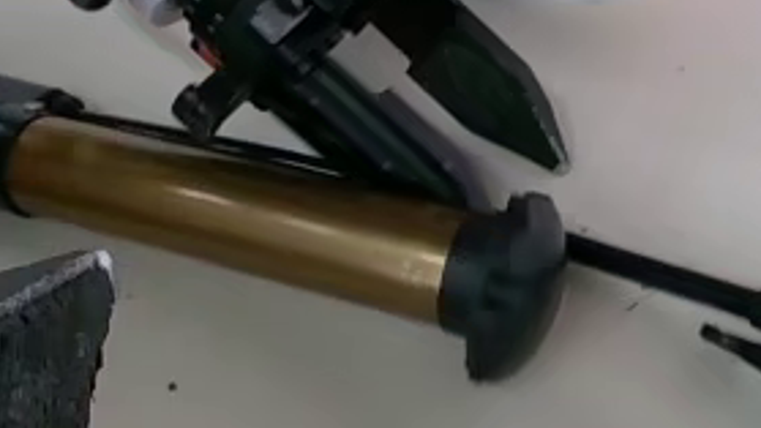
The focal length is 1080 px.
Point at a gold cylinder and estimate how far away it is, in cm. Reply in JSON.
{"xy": [285, 224], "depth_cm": 26.1}
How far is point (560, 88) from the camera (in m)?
0.321
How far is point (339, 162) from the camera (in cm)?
27.7
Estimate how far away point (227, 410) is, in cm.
25.4
